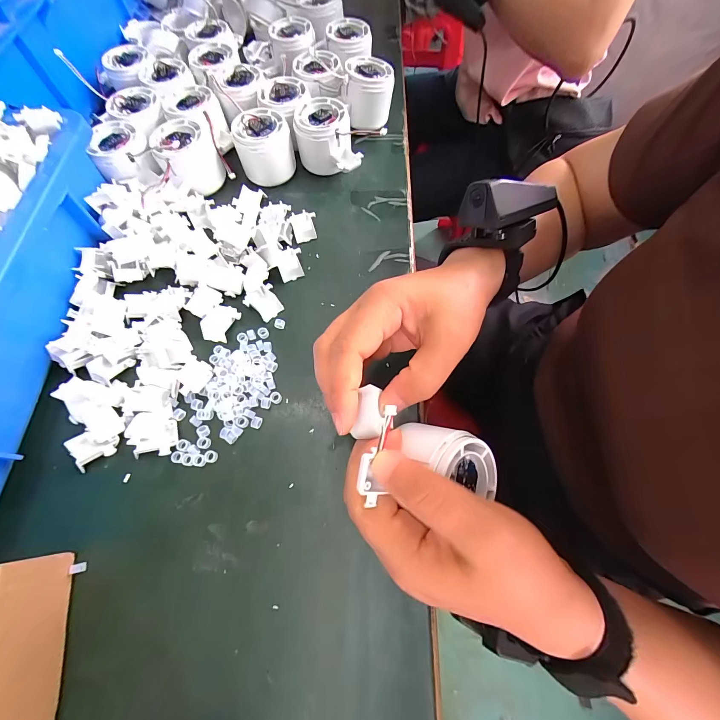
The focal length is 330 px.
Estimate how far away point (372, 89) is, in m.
0.35
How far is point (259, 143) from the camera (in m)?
0.33
